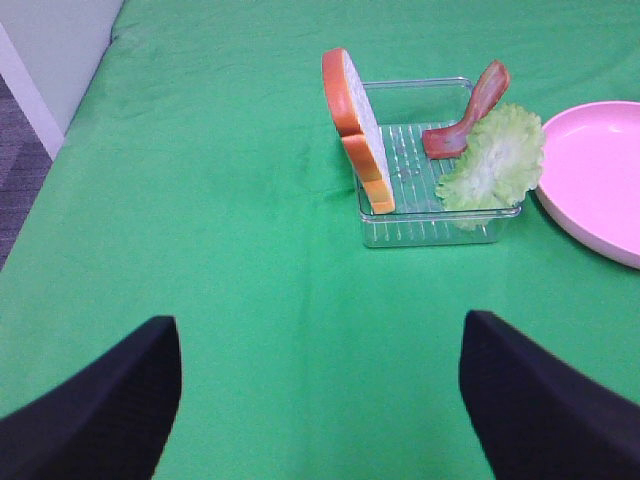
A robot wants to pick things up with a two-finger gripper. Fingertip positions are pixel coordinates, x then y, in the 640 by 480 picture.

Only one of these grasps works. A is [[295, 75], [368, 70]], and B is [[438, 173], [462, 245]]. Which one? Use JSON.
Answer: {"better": "B", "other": "off_balance"}

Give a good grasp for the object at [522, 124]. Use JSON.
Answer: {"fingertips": [[434, 173], [443, 245]]}

